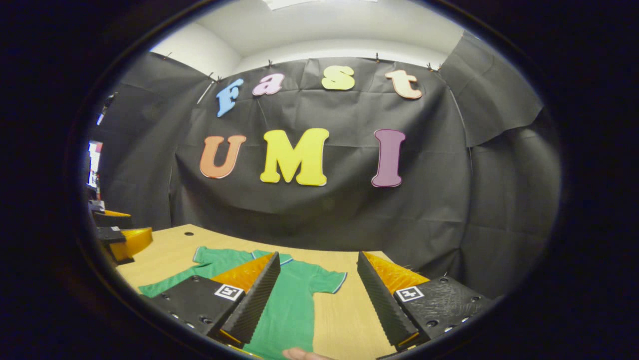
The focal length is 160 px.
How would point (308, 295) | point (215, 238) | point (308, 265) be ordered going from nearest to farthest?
point (308, 295), point (308, 265), point (215, 238)

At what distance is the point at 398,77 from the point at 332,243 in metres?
1.182

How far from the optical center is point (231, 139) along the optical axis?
80.7 centimetres

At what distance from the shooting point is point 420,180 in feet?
2.158

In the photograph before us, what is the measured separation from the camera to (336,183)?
722 millimetres

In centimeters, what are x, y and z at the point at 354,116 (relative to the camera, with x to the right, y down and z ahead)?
(16.8, -38.7, 72.6)

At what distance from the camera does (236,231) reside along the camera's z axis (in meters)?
0.776

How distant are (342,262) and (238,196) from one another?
0.629m

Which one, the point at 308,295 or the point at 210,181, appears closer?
the point at 308,295

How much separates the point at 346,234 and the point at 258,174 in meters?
0.557

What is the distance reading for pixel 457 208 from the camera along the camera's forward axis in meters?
0.562

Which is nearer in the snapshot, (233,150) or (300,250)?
(300,250)

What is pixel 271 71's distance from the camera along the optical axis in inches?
32.97

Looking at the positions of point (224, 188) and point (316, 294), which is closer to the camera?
point (316, 294)

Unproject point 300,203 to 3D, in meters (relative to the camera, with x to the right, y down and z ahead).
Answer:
(-0.096, 0.098, 0.746)

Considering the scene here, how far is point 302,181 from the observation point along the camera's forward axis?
2.454 ft

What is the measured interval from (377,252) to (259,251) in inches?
22.54

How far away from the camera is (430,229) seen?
61.2 cm

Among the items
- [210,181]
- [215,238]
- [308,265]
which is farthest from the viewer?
[210,181]

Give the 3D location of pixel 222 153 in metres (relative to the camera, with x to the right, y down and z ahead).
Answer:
(-0.579, -0.206, 0.793)

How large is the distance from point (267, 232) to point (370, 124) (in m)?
0.815

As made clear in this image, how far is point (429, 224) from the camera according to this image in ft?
2.028

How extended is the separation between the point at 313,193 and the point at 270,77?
3.120ft
